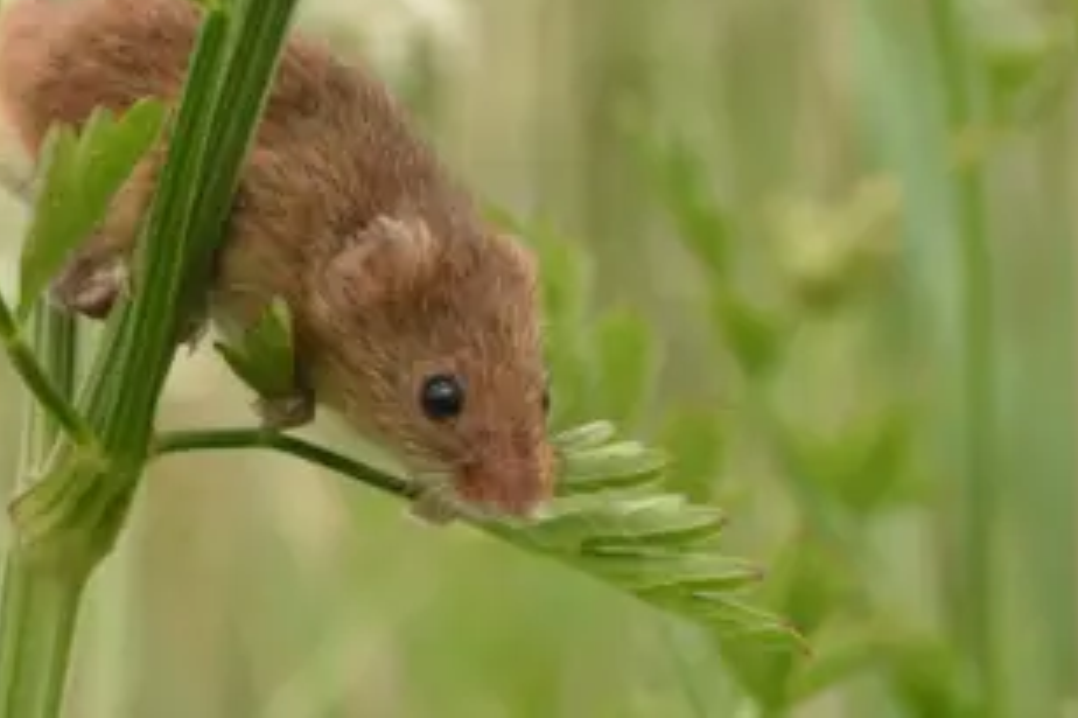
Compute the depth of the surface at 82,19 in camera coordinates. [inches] 12.0 inches
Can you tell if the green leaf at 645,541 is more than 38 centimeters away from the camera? no
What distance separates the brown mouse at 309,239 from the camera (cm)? 28.7 centimeters
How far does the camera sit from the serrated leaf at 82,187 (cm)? 26.8 centimeters
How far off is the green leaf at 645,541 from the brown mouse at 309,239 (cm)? 3.5 centimeters
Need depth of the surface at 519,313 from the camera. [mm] 294 millimeters
